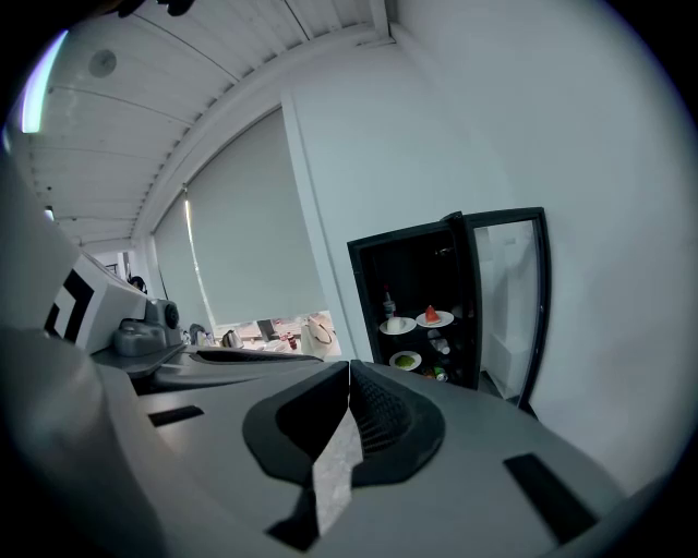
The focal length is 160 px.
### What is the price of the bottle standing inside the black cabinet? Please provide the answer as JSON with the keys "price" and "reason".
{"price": null, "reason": "The price of the bottle cannot be determined from the photo."}

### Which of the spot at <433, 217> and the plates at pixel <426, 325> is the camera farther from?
spot at <433, 217>

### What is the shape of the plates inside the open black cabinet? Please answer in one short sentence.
The plates are round.

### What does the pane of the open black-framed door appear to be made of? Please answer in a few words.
Glass or clear plastic.

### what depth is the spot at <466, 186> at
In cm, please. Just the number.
70.6

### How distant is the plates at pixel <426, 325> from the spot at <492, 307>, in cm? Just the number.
53.4

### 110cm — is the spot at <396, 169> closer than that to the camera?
yes

